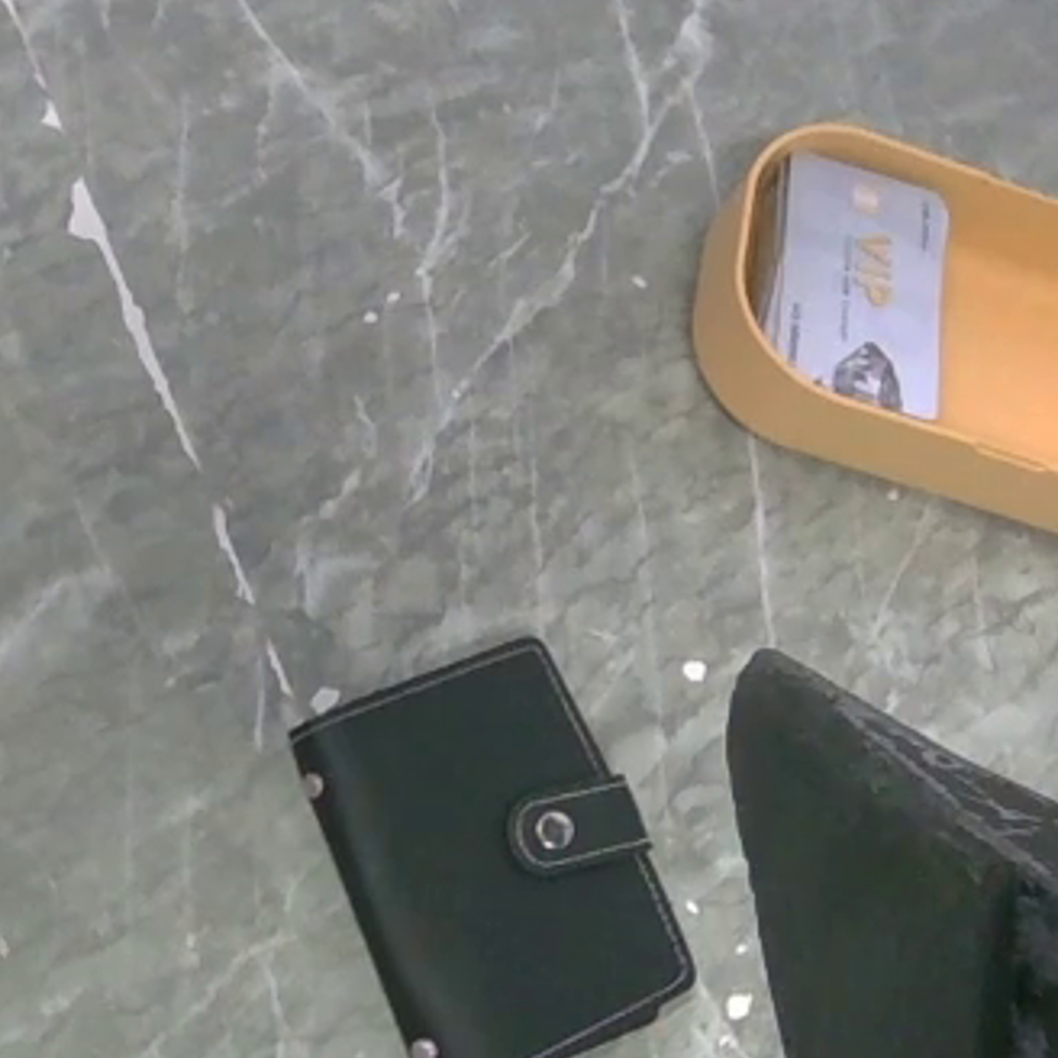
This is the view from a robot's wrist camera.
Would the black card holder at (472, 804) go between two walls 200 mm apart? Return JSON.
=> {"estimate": true}
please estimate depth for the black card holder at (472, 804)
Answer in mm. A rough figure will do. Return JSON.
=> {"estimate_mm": 371}
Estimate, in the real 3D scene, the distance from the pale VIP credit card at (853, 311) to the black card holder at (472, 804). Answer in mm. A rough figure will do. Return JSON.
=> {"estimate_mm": 195}
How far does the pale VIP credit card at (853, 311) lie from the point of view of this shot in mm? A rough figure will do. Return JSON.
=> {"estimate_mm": 431}
